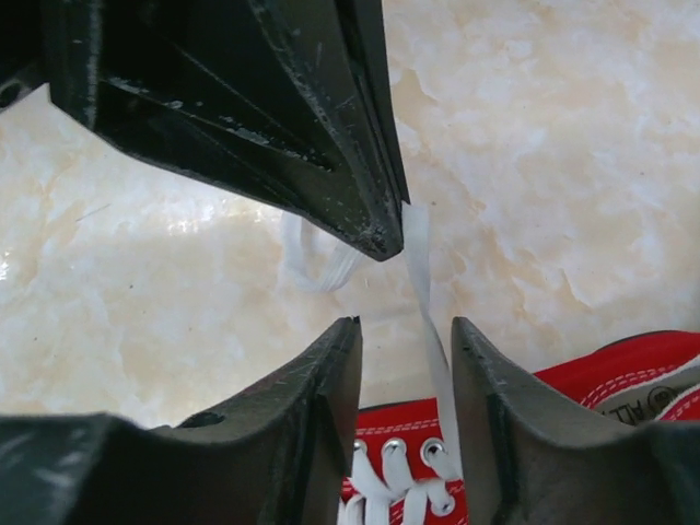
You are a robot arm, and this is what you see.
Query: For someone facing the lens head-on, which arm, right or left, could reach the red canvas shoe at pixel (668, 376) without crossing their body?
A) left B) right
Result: A
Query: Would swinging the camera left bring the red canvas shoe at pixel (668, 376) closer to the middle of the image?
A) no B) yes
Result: A
